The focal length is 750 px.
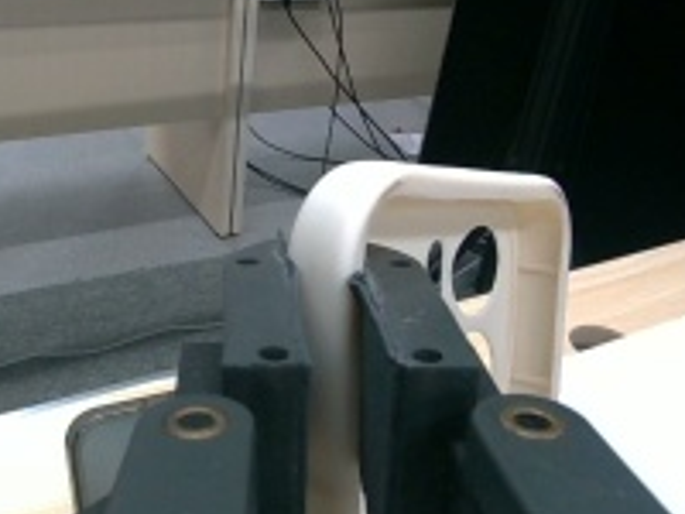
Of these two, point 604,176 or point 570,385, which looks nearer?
point 570,385

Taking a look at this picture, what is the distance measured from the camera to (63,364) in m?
1.386

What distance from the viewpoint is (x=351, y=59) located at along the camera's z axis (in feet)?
5.862

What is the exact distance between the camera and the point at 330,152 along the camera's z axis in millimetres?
2264

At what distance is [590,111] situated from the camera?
1.491 meters

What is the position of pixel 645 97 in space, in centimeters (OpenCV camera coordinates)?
(53.4, -28.3, 138.9)

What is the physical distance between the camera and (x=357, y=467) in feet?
0.322

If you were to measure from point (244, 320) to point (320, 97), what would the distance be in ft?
5.798

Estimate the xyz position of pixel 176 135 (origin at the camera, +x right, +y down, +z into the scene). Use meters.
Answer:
(-0.462, -0.336, 2.020)

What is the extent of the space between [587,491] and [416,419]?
2.0 cm

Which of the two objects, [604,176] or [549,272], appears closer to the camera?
[549,272]

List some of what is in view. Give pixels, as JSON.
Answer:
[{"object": "case", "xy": [429, 193]}]

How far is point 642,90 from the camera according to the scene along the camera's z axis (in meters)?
1.389

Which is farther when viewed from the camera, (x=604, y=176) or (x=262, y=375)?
(x=604, y=176)

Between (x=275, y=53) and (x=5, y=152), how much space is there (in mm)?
1001

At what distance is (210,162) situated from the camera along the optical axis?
73.40 inches

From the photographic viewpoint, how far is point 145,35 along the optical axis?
1.523 metres

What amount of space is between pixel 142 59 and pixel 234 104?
0.250 meters
